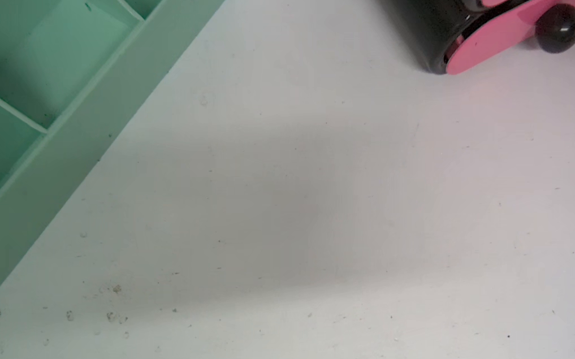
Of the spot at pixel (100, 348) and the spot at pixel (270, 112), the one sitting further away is the spot at pixel (270, 112).
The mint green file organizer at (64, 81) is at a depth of 263 millimeters.
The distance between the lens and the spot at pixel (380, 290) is 236 millimeters.
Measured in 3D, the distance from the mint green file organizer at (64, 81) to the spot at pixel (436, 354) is 275 millimeters.
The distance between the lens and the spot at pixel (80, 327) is 241 millimeters.
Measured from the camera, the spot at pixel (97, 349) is 236 millimeters away.
